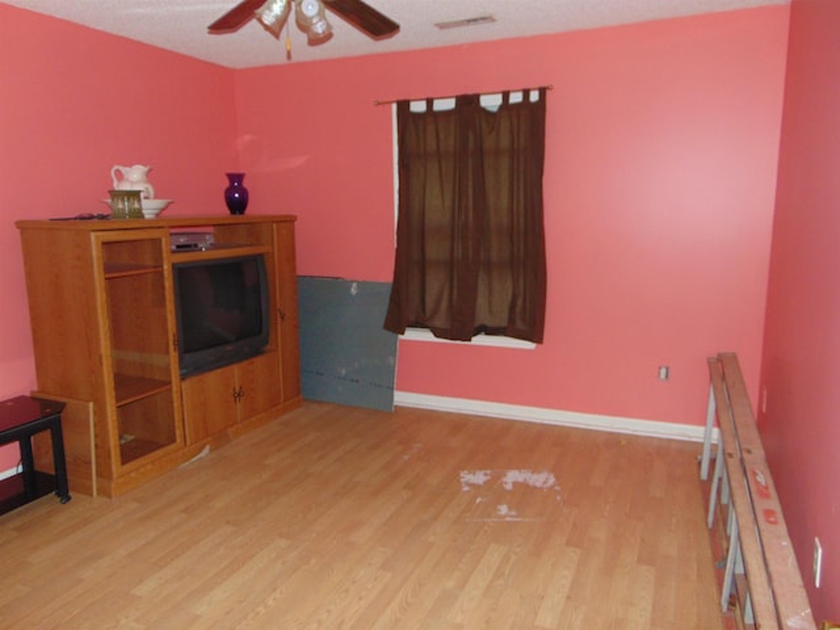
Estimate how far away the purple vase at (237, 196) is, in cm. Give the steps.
Endpoints: (236, 172), (236, 215)
True size ≈ 30.3 cm
Size in the image = 215 - 172 = 43 px
Focal length ≈ 630 px
Distance = focal length × true size / size in the image = 630 × 30.3 / 43 = 443.9 cm
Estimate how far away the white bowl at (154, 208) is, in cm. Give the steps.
Endpoints: (141, 202), (171, 202)
True size ≈ 17.5 cm
Size in the image = 171 - 141 = 30 px
Distance = focal length × true size / size in the image = 630 × 17.5 / 30 = 367.5 cm
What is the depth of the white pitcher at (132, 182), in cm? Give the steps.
Endpoints: (112, 185), (152, 185)
True size ≈ 23.8 cm
Size in the image = 152 - 112 = 40 px
Distance = focal length × true size / size in the image = 630 × 23.8 / 40 = 374.9 cm
